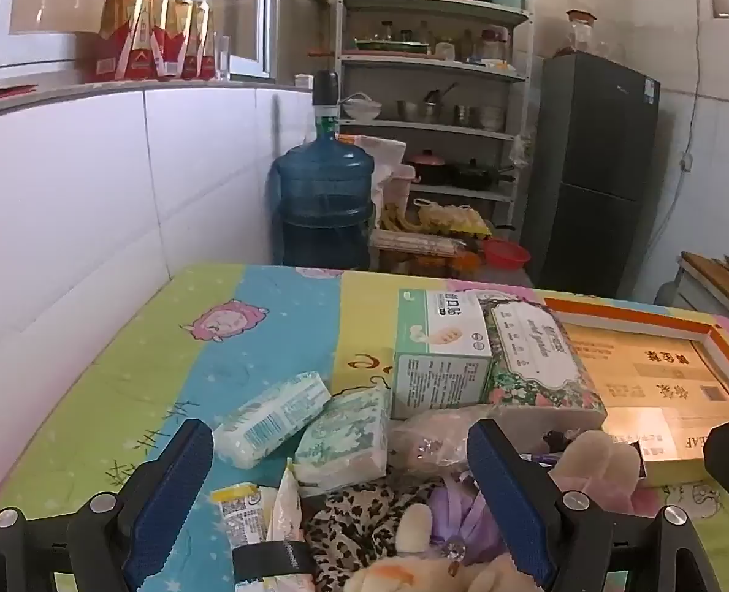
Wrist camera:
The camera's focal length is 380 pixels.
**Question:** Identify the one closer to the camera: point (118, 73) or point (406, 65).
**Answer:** point (118, 73)

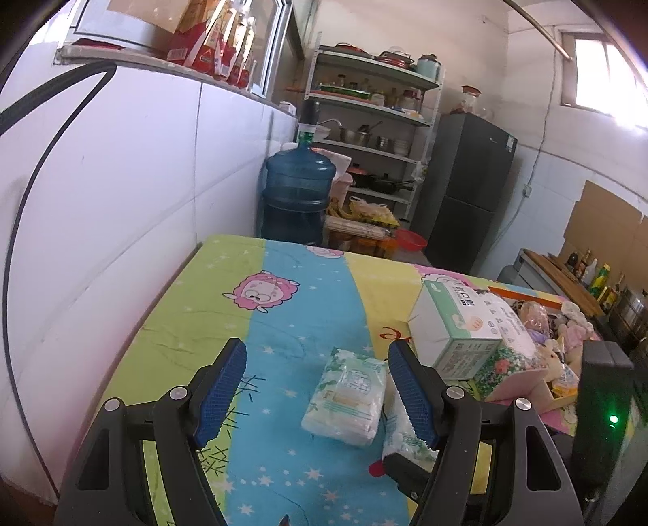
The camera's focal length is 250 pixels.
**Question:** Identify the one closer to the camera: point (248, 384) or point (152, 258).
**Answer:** point (248, 384)

